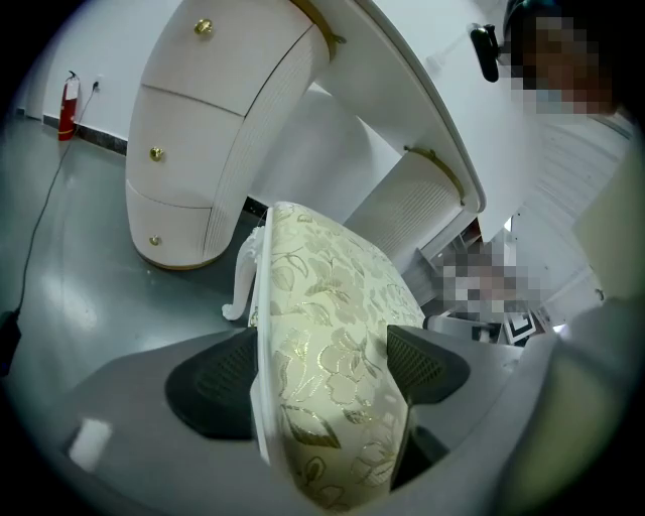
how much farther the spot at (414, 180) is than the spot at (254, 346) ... 35.7 cm
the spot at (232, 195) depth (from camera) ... 36.1 cm
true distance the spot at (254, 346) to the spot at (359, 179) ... 90.3 cm
